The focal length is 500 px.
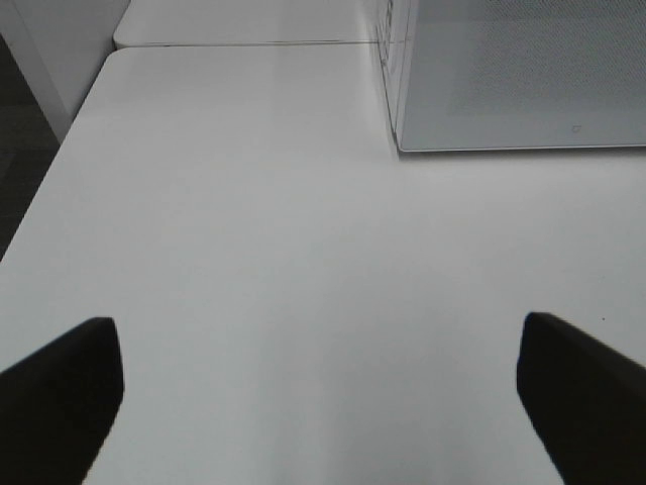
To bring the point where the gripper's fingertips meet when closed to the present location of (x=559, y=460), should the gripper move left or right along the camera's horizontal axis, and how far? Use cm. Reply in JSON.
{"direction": "right", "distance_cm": 5.0}

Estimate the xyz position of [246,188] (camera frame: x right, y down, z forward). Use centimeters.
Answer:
(-7.3, -3.2, 49.1)

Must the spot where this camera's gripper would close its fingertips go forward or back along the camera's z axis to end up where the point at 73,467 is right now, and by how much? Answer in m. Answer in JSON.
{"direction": "back", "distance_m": 0.022}

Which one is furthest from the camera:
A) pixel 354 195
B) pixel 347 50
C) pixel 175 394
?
pixel 347 50

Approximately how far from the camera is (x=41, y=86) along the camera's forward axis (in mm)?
549

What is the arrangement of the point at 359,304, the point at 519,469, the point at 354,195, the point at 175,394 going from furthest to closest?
1. the point at 354,195
2. the point at 359,304
3. the point at 175,394
4. the point at 519,469

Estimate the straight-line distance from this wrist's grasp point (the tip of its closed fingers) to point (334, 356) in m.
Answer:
0.258

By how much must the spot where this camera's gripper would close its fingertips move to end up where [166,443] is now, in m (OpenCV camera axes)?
(-0.102, 0.114, 0.210)

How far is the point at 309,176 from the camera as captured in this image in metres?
0.500

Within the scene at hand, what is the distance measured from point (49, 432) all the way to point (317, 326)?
0.301 meters

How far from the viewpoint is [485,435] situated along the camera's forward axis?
33.0 cm

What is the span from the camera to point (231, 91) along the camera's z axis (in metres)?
0.602

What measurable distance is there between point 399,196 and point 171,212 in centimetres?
21.7

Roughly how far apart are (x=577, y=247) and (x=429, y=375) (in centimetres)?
18.4

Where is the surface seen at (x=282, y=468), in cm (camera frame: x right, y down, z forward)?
(-2.5, 15.7, 31.8)

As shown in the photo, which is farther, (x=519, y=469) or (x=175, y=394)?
(x=175, y=394)

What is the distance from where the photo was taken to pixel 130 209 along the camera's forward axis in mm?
474

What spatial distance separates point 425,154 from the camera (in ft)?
1.695

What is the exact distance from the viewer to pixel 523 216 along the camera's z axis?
1.497 ft

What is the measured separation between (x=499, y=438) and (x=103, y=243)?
13.93 inches

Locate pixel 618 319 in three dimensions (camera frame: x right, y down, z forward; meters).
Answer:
(0.225, 0.075, 0.380)

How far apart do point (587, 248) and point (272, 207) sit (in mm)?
281

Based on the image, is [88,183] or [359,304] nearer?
[359,304]

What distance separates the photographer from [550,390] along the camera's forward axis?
10.8 cm

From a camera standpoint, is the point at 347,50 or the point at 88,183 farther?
the point at 347,50

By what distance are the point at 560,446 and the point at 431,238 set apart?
0.343 m

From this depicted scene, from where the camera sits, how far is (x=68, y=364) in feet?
0.316
